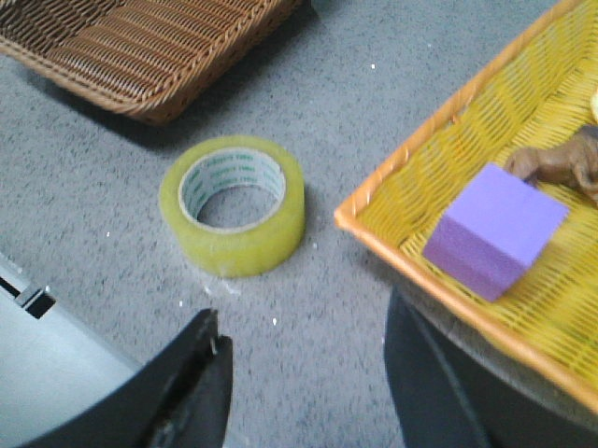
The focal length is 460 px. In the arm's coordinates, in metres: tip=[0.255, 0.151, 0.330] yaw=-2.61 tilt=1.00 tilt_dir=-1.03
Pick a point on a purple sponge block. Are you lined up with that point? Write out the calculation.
Purple sponge block: at (495, 229)
Where the gripper would land if lowered vertically: below the image
Error right in the image ≈ 0.118 m
Error up in the image ≈ 0.122 m
Image right, in the arm's axes = (cos(yaw), sin(yaw)) = (cos(-2.61), sin(-2.61)) = (-0.862, -0.507)
Image up, in the arm's axes = (-sin(yaw), cos(yaw)) = (0.507, -0.862)
Move = error right × image right + error up × image up = 0.118 × (-0.862, -0.507) + 0.122 × (0.507, -0.862) = (-0.040, -0.165) m
Goal = tip + move = (0.255, 0.151) + (-0.040, -0.165) = (0.215, -0.014) m
Distance to move = √((-0.040)² + (-0.165)²) = 0.170 m
Lined up (within 0.02 m)? 0.170 ≥ 0.02, so no
